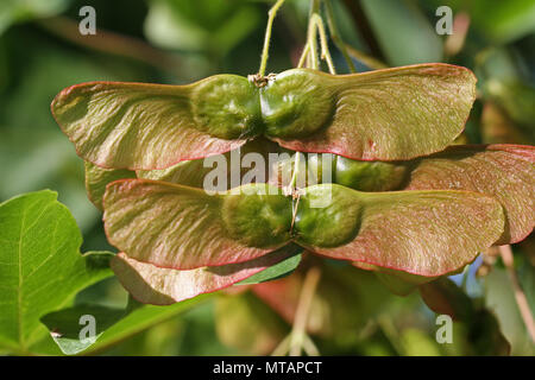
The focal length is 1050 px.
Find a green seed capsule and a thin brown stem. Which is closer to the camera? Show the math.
Green seed capsule: pixel (258, 216), depth ≈ 11.6 cm
Thin brown stem: pixel (303, 311), depth ≈ 16.3 cm
Depths: 11.6 < 16.3
Closer: green seed capsule
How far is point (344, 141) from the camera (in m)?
0.117
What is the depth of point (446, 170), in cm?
11.9
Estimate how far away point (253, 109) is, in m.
0.116
